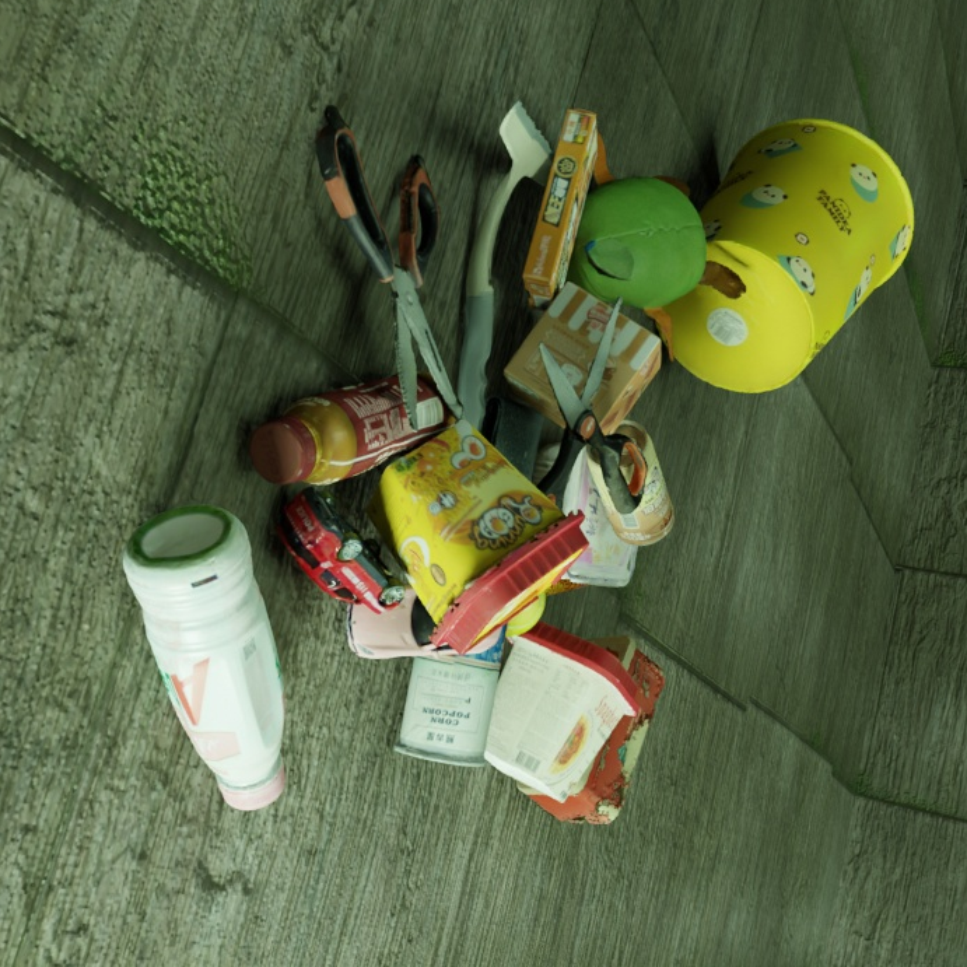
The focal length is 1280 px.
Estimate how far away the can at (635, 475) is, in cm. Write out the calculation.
Edge pixels: (618, 426), (660, 540)
Physical size across the line of sight ≈ 10.8 cm
Size in pixels = √((660 − 618)² + (540 − 426)²) = 121 px
Distance from the camera = focal length × physical size ÷ size in pixels = 1280 × 10.8 ÷ 121 = 114.2 cm
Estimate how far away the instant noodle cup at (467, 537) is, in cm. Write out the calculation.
Edge pixels: (378, 486), (537, 620)
Physical size across the line of sight ≈ 14.4 cm
Size in pixels = √((537 − 378)² + (620 − 486)²) = 208 px
Distance from the camera = focal length × physical size ÷ size in pixels = 1280 × 14.4 ÷ 208 = 88.6 cm
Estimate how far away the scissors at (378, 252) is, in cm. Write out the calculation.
Edge pixels: (323, 123), (429, 426)
Physical size across the line of sight ≈ 21.6 cm
Size in pixels = √((429 − 323)² + (426 − 123)²) = 321 px
Distance from the camera = focal length × physical size ÷ size in pixels = 1280 × 21.6 ÷ 321 = 86.1 cm
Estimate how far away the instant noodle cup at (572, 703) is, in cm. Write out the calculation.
Edge pixels: (581, 637), (529, 793)
Physical size across the line of sight ≈ 14.5 cm
Size in pixels = √((581 − 529)² + (793 − 637)²) = 164 px
Distance from the camera = focal length × physical size ÷ size in pixels = 1280 × 14.5 ÷ 164 = 113.2 cm
